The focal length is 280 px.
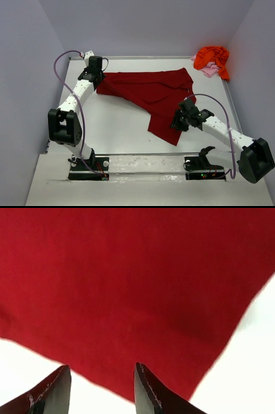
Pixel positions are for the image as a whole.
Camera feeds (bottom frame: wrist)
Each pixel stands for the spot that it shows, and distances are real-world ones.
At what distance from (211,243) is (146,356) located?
0.090m

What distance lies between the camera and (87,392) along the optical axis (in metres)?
0.244

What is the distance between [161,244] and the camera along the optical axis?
16.1 centimetres

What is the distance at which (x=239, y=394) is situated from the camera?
0.197 m

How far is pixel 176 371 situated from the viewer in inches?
7.99

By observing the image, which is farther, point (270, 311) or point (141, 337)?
point (141, 337)

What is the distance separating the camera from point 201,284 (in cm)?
16.6

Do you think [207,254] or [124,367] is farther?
[124,367]

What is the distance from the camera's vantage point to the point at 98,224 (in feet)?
0.541

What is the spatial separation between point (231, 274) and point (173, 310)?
4.0 centimetres

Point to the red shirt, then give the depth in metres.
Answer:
(110,266), 0.177 metres

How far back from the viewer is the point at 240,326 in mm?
172

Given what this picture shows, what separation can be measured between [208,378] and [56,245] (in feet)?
0.444

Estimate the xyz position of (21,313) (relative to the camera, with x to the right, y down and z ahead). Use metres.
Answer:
(-0.093, 0.002, 0.219)

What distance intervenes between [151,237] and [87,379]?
5.15 inches

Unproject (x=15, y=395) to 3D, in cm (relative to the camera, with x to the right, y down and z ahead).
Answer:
(-12.8, 8.8, 28.2)

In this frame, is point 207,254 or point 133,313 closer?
point 207,254

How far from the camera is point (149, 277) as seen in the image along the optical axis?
17.3cm
